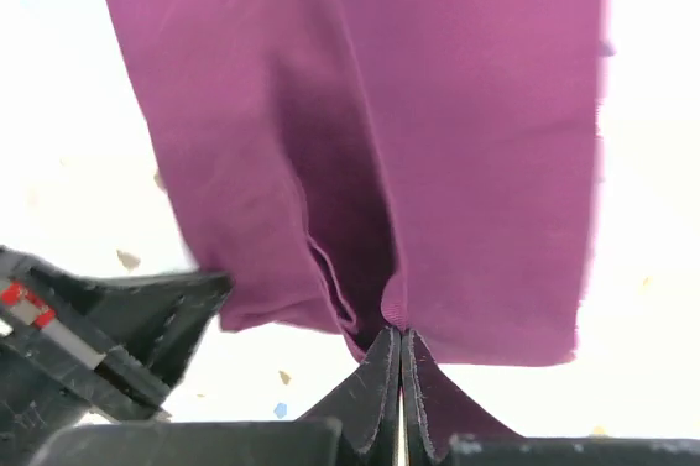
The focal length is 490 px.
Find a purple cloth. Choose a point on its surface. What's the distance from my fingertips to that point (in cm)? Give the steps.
Where the fingertips would meet: at (401, 342), depth ≈ 14.9 cm
Purple cloth: at (375, 146), depth ≈ 27.0 cm
Forward = object depth - fingertip depth = 27.0 - 14.9 = 12.1 cm
Right of the fingertips ≈ -1.5 cm
Down from the fingertips ≈ -9.4 cm
Straight-line distance = √(forward² + right² + down²) = √(12.1² + (-1.5)² + (-9.4)²) = 15.4 cm
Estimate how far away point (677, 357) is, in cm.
29.5
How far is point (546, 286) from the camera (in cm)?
28.7
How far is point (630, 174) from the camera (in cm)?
26.9
